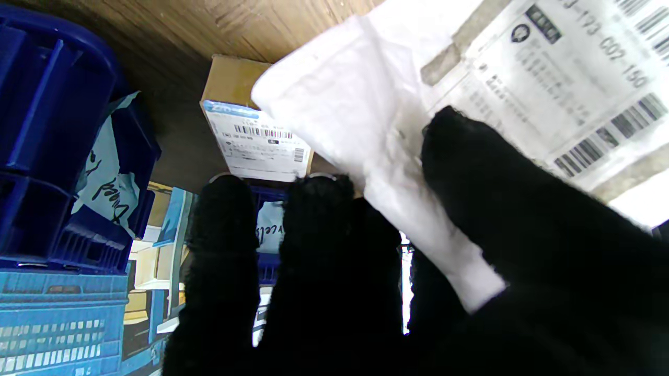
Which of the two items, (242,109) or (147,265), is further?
(147,265)

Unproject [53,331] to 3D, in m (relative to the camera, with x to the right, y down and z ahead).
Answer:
(-0.356, 0.183, 0.348)

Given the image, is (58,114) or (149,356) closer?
(58,114)

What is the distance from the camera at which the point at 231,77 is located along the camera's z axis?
196 millimetres

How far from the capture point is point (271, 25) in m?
0.181

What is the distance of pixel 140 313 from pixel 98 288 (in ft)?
0.249

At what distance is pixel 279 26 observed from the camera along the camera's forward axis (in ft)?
0.598

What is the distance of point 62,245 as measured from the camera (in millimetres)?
174

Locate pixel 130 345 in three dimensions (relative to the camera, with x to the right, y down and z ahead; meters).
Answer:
(-0.313, 0.242, 0.422)

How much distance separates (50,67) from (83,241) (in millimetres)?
116

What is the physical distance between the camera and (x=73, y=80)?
0.171 metres

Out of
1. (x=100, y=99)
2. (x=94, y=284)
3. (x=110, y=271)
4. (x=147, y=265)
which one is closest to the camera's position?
(x=100, y=99)

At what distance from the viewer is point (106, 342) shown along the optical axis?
395 mm

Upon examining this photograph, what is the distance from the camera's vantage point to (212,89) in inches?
7.46

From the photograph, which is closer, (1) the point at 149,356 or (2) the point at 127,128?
(2) the point at 127,128

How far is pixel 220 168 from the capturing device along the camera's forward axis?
39.4cm

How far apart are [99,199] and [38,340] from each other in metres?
0.265

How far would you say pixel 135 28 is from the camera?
18.1 centimetres

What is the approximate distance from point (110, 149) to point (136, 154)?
0.052 metres

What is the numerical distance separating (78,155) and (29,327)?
328 millimetres

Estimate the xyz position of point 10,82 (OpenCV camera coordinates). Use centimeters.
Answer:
(-16.2, -5.0, 13.7)

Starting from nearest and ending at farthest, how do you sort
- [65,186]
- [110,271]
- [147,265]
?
[65,186] < [110,271] < [147,265]

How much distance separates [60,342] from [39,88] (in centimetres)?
38.1
